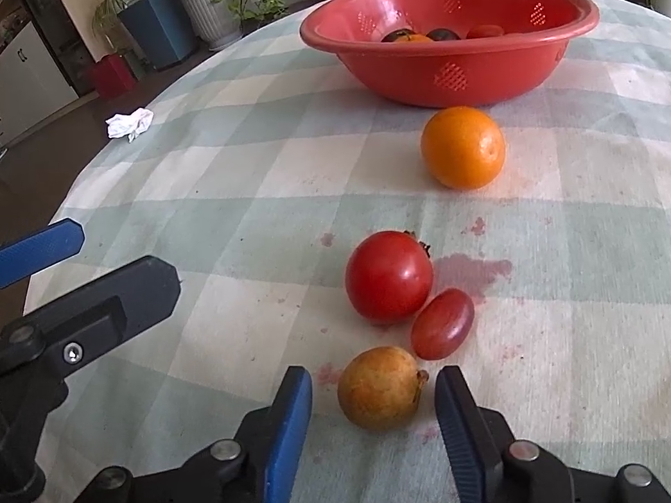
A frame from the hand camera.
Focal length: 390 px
If each object's y is its pixel distance from the top edge of the image, which is nearer zero, the orange seen at (463, 143) or the red tomato seen at (388, 279)?
the orange
Would turning the camera left swing it away from or toward the orange seen at (463, 143)?
away from
If this image loads line by line from the top down, which of the orange seen at (463, 143) or the red tomato seen at (388, 279) appears on screen first?
the orange
